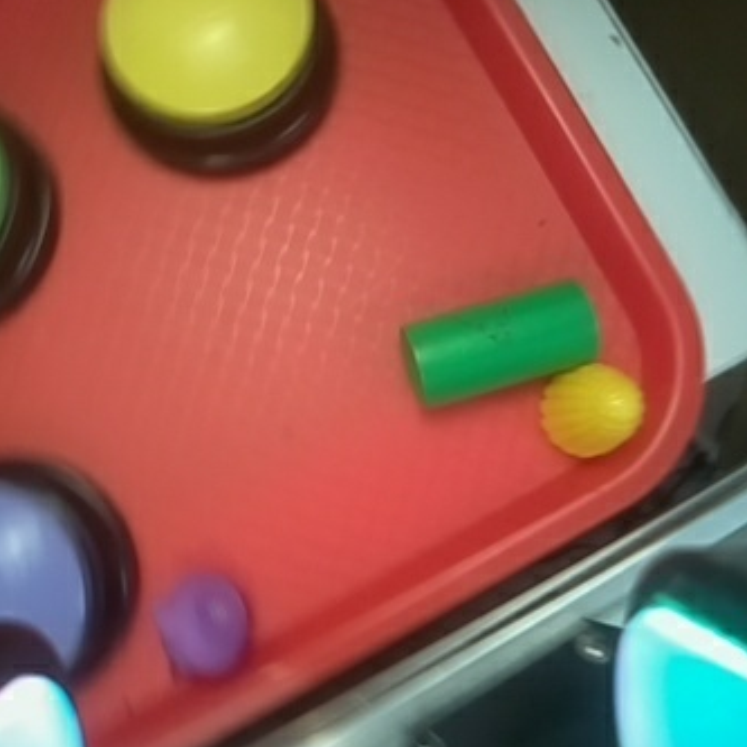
What's the cylinder at 487,348's width?
(a) 5 centimetres
(b) 7 centimetres
(c) 11 centimetres
(d) 3 centimetres
Answer: d
how long is the cylinder at 487,348 actually, not in the image
(a) 2 centimetres
(b) 13 centimetres
(c) 3 centimetres
(d) 7 centimetres
Answer: d
Estimate the camera's range to the red tray.
(a) 27 centimetres
(b) 16 centimetres
Answer: a
how far apart the red tray at 203,351 and the cylinder at 487,348
(a) 3 centimetres
(b) 5 centimetres
(c) 10 centimetres
Answer: c
